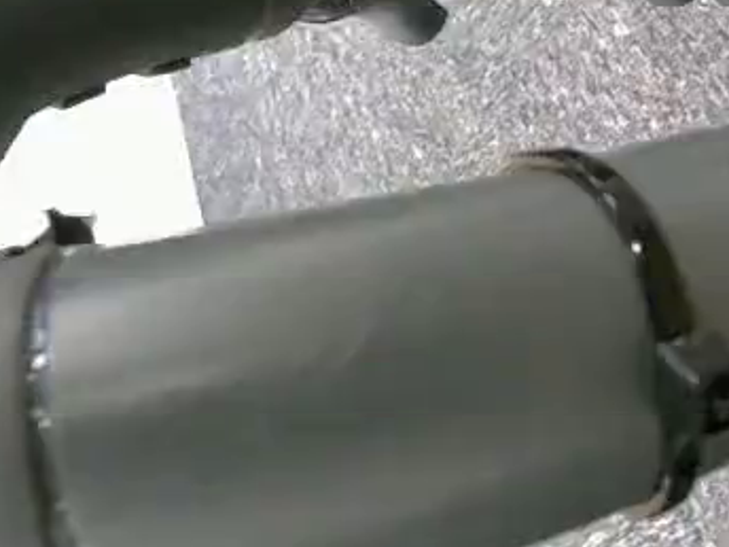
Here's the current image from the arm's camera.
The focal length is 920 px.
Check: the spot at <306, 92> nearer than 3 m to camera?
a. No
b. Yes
b.
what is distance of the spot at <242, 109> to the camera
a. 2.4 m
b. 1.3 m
b.
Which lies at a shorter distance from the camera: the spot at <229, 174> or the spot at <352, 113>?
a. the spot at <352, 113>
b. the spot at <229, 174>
a.
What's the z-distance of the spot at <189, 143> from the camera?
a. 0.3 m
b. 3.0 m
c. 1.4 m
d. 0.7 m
c.
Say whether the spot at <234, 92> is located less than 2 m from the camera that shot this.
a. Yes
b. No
a.
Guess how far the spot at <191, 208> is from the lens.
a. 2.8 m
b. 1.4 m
b.
